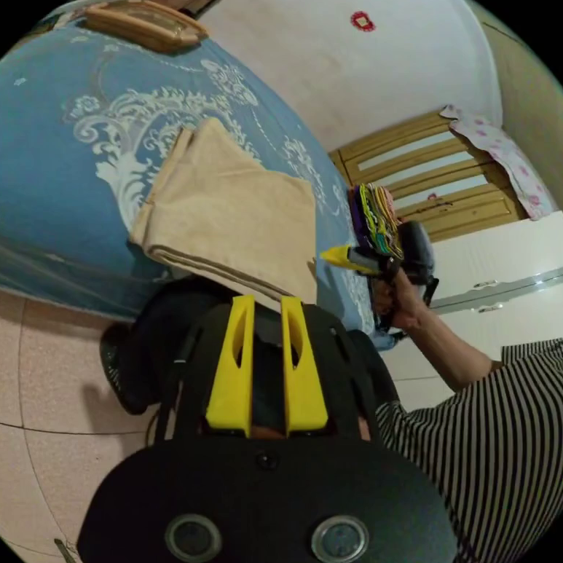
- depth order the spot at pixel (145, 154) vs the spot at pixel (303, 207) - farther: the spot at pixel (303, 207)
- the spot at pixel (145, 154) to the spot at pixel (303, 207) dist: 34.1 centimeters
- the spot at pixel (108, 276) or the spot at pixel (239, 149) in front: the spot at pixel (108, 276)
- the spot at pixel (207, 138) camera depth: 26.0 centimeters
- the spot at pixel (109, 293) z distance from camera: 27.0 centimeters
